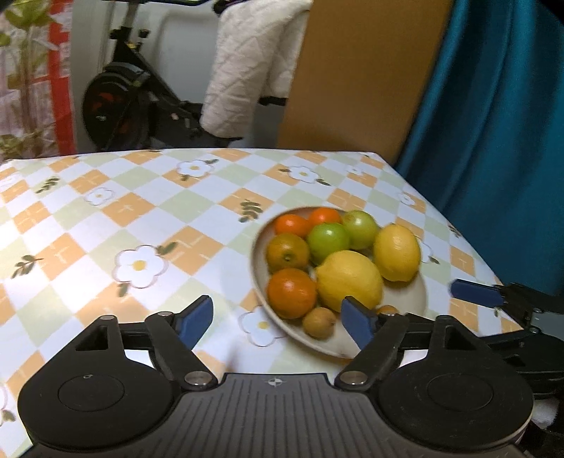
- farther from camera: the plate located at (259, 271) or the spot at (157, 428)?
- the plate located at (259, 271)
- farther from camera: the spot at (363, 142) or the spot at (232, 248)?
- the spot at (363, 142)
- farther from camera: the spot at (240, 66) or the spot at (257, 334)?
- the spot at (240, 66)
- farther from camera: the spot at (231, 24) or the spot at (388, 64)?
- the spot at (231, 24)
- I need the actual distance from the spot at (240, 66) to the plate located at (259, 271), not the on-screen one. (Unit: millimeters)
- 649 mm
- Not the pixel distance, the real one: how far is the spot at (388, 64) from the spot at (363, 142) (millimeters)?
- 216 mm
